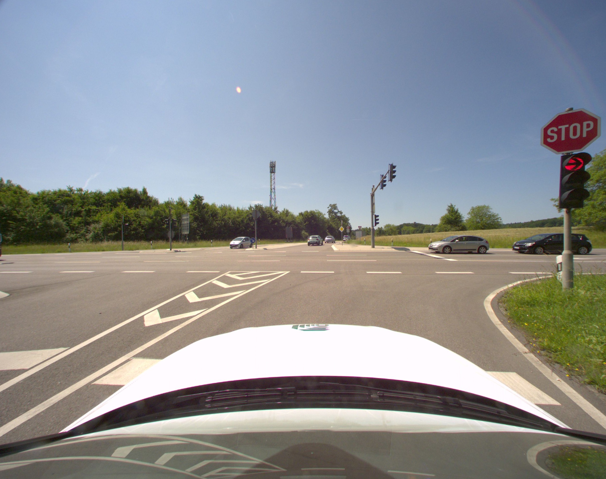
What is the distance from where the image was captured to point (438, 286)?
710 centimetres

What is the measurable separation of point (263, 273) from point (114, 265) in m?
10.1

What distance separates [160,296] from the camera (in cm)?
605

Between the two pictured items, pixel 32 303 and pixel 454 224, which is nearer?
pixel 32 303

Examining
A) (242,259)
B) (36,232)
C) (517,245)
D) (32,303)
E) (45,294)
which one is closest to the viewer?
(32,303)

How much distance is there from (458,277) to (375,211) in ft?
47.9

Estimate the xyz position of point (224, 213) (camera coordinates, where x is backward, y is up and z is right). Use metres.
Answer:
(-54.00, 5.84, -19.63)

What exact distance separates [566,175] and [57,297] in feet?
41.5

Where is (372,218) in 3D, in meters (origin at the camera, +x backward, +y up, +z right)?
(-23.14, 2.02, 6.62)

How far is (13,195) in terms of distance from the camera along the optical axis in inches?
1559

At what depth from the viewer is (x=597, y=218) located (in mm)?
29374

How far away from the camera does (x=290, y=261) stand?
1413 centimetres

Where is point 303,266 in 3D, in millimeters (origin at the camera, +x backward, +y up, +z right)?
(-11750, -1466, -178)

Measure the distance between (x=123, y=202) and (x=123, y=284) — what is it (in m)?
52.3

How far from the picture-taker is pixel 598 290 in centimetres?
431

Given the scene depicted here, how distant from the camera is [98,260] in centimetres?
1698

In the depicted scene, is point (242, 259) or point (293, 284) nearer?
point (293, 284)

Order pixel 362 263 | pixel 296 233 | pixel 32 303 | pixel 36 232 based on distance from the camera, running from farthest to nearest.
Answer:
pixel 296 233 > pixel 36 232 > pixel 362 263 > pixel 32 303

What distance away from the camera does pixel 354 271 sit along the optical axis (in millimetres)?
10200

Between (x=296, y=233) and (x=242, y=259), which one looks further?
(x=296, y=233)

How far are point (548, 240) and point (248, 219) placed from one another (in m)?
54.1

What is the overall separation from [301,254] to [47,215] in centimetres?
4648

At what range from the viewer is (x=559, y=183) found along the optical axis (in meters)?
4.92
